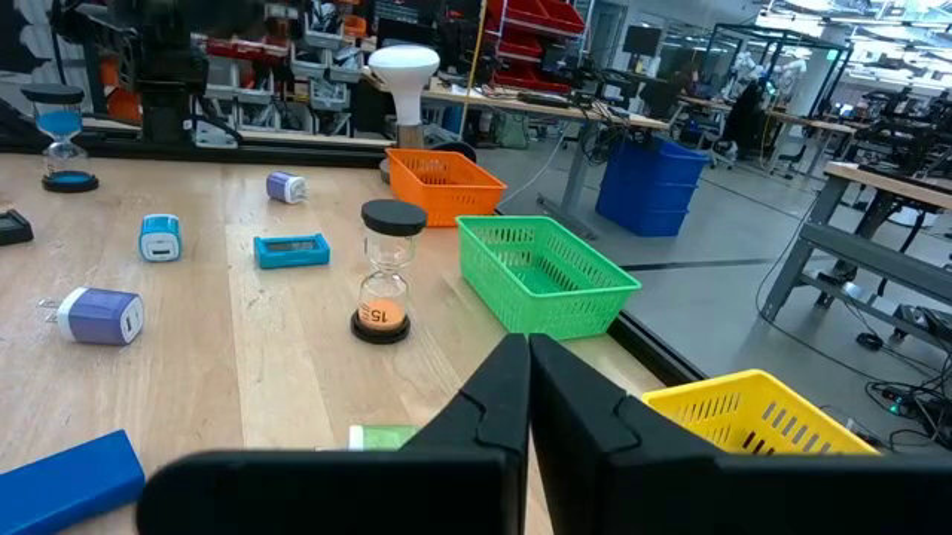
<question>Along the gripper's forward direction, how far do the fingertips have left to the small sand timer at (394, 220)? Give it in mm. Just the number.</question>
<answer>226</answer>
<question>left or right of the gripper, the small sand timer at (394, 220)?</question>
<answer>left</answer>
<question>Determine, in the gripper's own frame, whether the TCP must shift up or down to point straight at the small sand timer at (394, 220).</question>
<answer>down</answer>
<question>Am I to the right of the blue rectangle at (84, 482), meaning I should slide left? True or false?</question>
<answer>True.</answer>
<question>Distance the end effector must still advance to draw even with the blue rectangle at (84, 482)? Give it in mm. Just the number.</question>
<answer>72</answer>
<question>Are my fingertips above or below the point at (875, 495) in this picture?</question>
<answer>Above.</answer>
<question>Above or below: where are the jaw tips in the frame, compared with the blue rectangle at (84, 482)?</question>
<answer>Above.</answer>
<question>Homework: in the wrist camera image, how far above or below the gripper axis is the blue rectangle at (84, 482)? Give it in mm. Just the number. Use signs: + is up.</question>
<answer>-110</answer>
